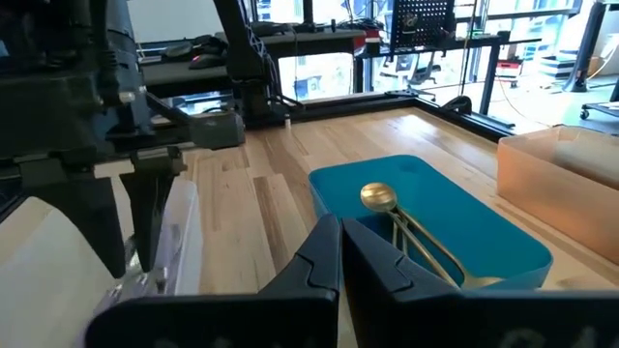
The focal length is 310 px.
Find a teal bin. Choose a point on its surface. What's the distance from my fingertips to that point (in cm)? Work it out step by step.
Where the fingertips would meet: at (345, 227), depth ≈ 10.9 cm
Teal bin: at (497, 250), depth ≈ 24.4 cm
Forward = object depth − fingertip depth = 24.4 − 10.9 = 13.5 cm
Right of the fingertips ≈ 13.3 cm
Down from the fingertips ≈ 4.2 cm
Straight-line distance = √(forward² + right² + down²) = √(13.5² + 13.3² + 4.2²) = 19.4 cm
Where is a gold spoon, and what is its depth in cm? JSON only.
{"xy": [379, 198], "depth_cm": 32.9}
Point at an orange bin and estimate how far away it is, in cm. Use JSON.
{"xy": [557, 180], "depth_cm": 30.9}
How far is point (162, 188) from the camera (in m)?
0.21
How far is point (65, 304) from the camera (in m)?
0.27
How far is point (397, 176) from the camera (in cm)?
34.6
